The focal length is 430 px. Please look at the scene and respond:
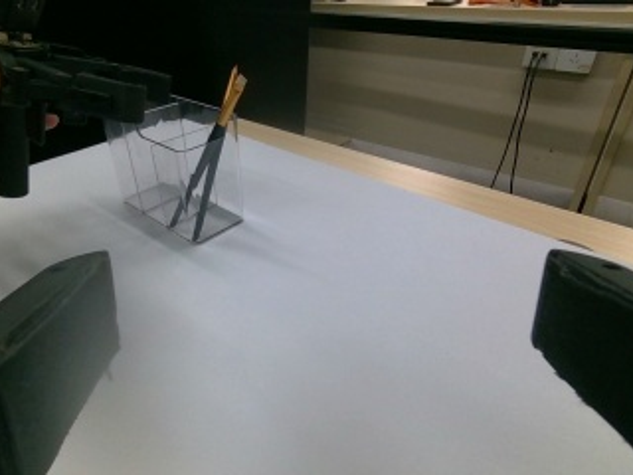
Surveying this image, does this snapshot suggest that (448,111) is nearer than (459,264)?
No

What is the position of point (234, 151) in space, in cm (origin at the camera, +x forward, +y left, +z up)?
(35.7, 6.9, 7.2)

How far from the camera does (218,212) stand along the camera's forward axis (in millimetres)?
369

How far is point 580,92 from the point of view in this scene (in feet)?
4.153

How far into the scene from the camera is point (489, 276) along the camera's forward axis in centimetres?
33.2

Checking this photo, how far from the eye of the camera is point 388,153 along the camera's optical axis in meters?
1.687

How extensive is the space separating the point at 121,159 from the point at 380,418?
31.4 cm

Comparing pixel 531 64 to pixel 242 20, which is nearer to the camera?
pixel 242 20

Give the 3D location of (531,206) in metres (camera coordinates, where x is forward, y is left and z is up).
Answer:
(0.465, -0.222, 0.032)

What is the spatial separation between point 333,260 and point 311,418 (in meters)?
0.143

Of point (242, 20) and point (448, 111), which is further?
point (448, 111)

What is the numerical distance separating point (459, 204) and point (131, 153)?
331 mm

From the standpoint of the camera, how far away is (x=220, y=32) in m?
1.030

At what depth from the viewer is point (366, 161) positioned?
1.843 feet

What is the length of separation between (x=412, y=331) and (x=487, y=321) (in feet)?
0.169

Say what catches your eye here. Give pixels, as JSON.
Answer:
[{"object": "clear holder", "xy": [180, 177]}]

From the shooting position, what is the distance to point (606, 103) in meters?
1.249

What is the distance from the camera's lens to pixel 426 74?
1.477 meters
